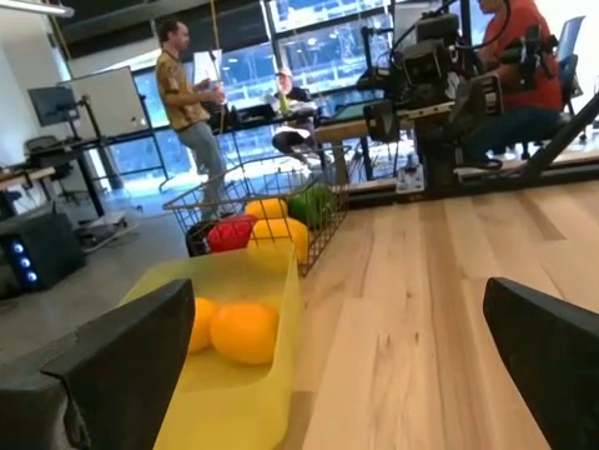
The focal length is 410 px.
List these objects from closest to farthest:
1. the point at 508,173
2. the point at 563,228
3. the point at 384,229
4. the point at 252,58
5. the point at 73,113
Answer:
the point at 563,228
the point at 384,229
the point at 508,173
the point at 73,113
the point at 252,58

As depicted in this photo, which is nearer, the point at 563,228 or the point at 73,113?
the point at 563,228

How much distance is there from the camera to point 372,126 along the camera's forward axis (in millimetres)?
585

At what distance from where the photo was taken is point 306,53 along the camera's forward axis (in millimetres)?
4188

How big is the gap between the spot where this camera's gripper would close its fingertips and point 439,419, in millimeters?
233

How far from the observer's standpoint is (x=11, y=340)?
252.5 cm

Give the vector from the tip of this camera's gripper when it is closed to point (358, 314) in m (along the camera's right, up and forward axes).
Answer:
(0.053, -0.076, 0.326)

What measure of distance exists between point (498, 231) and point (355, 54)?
3979 mm

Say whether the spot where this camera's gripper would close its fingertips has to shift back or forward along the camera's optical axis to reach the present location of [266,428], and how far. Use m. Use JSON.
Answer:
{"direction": "forward", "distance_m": 0.172}

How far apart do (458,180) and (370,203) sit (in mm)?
162

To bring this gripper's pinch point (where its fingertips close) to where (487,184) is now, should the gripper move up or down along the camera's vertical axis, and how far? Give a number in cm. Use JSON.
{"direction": "up", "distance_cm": 9.1}

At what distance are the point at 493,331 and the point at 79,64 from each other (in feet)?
19.07

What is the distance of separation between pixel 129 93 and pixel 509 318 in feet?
15.14

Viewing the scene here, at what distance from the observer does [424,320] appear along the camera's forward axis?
0.40 metres

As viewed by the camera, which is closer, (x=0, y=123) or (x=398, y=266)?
(x=398, y=266)

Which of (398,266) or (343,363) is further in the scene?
(398,266)

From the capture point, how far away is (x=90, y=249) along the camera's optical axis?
4.05 m

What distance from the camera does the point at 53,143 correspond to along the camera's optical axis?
4.17m

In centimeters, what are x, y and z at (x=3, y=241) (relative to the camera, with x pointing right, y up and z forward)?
(-236.7, -13.5, 321.2)

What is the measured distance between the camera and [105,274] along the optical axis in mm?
3321

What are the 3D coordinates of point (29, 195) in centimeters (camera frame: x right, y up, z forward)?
(-245.9, 26.6, 366.7)

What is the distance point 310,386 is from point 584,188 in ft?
1.83

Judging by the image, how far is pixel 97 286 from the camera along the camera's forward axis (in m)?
3.10

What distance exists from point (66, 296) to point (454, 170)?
3.16m

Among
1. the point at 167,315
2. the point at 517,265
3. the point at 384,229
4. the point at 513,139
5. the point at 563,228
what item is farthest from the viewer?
the point at 513,139

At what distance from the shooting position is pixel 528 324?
87 mm

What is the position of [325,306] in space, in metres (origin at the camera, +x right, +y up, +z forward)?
(0.029, -0.094, 0.464)
